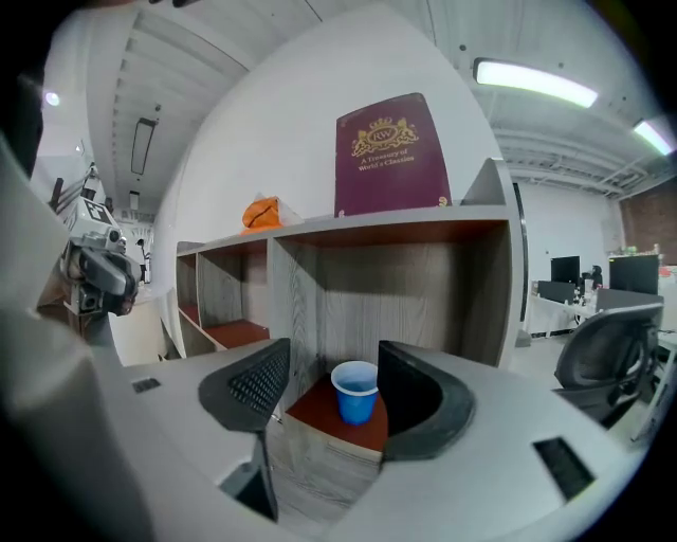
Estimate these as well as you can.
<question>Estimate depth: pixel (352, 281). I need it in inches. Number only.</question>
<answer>11.4</answer>
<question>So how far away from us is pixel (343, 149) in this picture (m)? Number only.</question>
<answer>0.223</answer>
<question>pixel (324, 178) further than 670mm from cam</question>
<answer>No.</answer>
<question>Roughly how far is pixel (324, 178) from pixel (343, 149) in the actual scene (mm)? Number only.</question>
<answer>100</answer>
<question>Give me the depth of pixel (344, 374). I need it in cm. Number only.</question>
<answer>22.5</answer>
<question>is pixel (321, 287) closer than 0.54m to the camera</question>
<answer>Yes.</answer>
